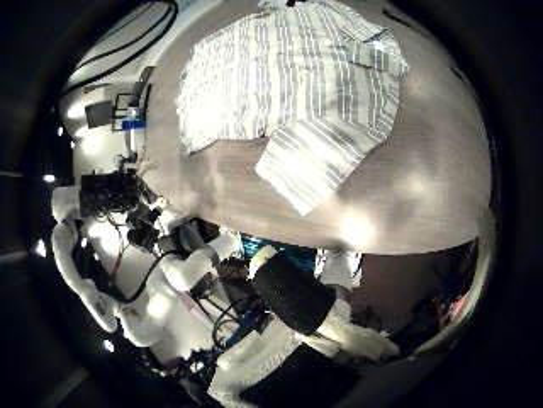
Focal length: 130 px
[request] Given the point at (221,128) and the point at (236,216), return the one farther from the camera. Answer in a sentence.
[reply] Comparing how far the point at (221,128) and the point at (236,216) are from the camera, the farther is the point at (236,216).
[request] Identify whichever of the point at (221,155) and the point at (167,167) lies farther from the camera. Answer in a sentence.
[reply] Of the point at (221,155) and the point at (167,167), the one sitting further away is the point at (167,167).
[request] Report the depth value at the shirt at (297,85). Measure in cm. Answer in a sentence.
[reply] The shirt at (297,85) has a depth from the camera of 19.8 centimetres.
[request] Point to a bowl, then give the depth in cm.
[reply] I'd need a view that shows the bowl, and this one doesn't.
